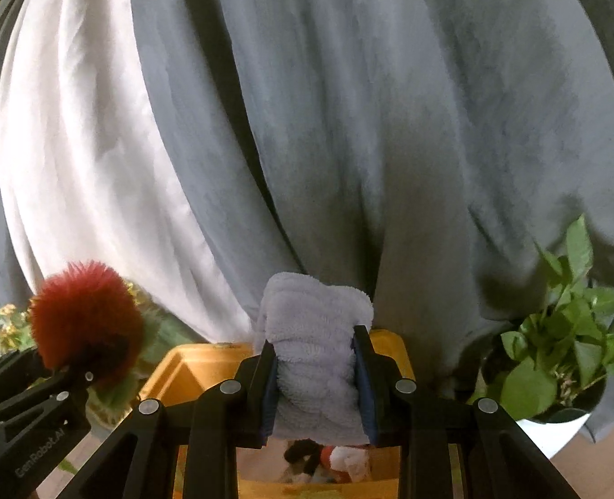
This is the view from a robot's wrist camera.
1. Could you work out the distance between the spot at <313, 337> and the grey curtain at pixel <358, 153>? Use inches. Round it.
roughly 9 in
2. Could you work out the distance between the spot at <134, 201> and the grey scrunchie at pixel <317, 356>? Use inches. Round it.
roughly 13 in
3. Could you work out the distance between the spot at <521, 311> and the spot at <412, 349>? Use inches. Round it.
roughly 7 in
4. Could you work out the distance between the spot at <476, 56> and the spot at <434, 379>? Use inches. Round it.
roughly 15 in
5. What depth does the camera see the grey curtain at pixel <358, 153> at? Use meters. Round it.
I'd say 0.28 m.
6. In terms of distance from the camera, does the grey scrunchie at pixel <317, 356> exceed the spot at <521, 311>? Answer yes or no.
No.
